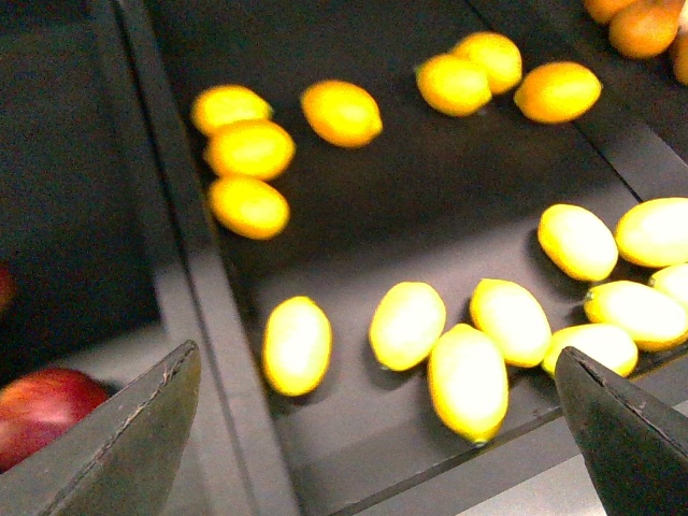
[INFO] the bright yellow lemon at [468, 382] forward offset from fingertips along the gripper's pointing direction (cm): 14.6
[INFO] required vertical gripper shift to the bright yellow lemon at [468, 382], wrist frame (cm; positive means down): 15.7
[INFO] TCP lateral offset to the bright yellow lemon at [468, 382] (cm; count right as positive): 8.0
